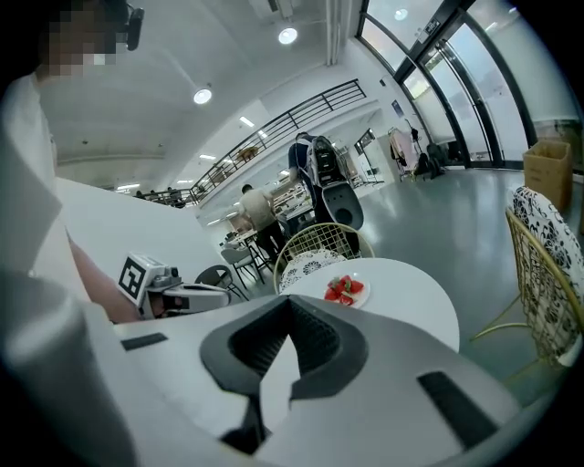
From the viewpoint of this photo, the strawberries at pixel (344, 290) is 13 inches away.
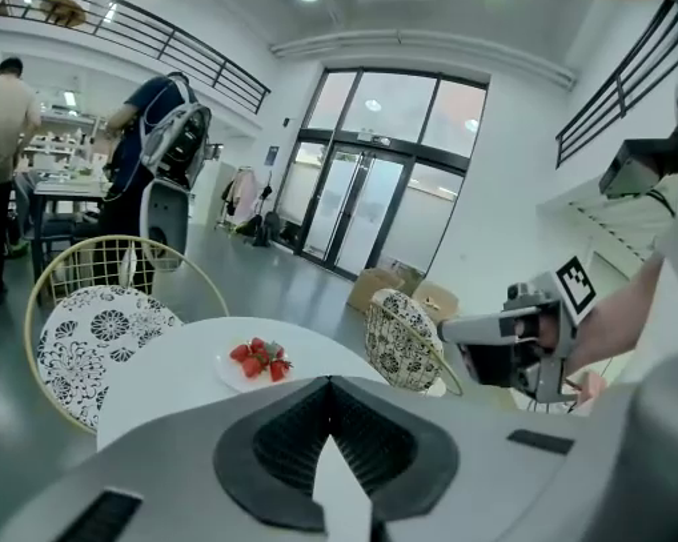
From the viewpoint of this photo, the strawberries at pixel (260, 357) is 13 inches away.
